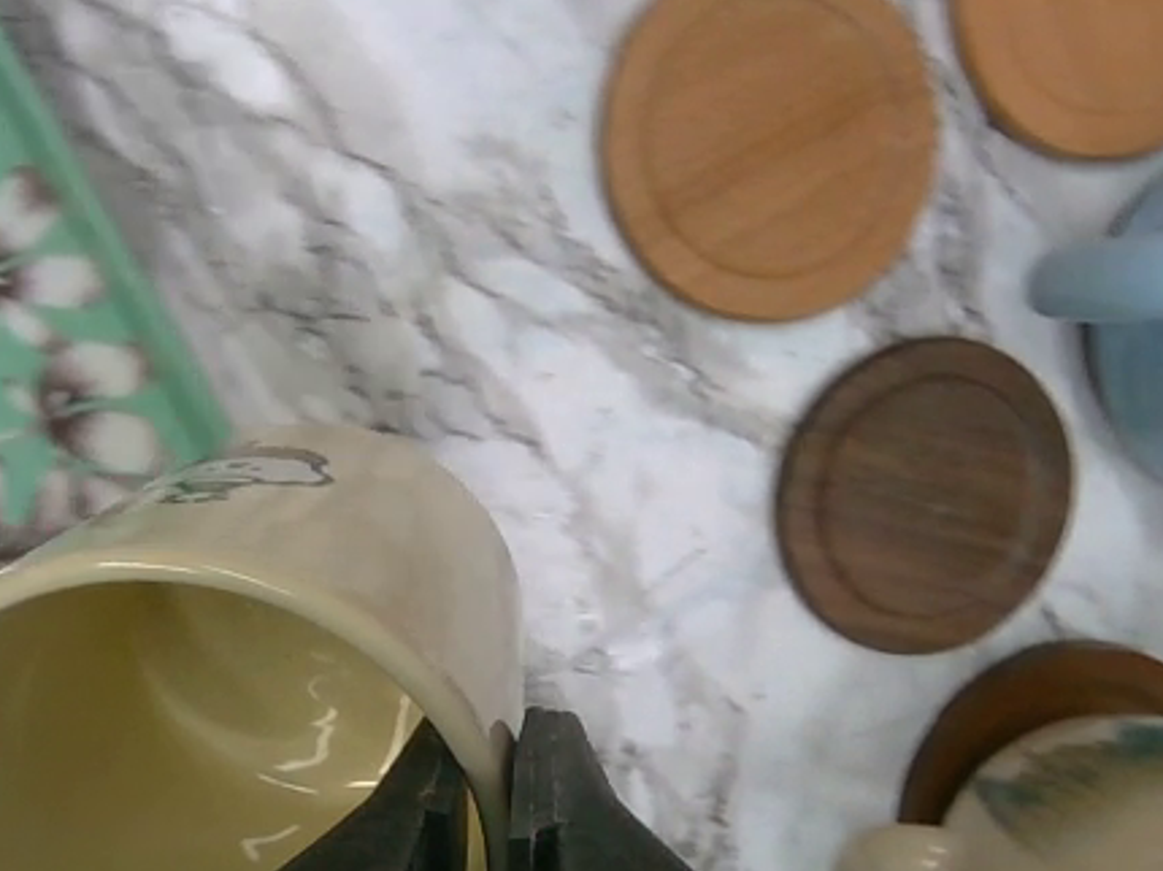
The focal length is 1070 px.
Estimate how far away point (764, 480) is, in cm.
29.6
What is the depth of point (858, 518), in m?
0.30
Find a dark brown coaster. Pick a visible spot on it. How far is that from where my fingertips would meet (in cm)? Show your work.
Where the fingertips would meet: pixel (499, 725), depth ≈ 14.9 cm
Dark brown coaster: pixel (926, 482), depth ≈ 29.8 cm
Forward = object depth − fingertip depth = 29.8 − 14.9 = 14.9 cm
Right of the fingertips ≈ 11.3 cm
Down from the fingertips ≈ -5.0 cm
Total distance = √(forward² + right² + down²) = √(14.9² + 11.3² + (-5.0)²) = 19.4 cm
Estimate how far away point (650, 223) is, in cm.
26.9
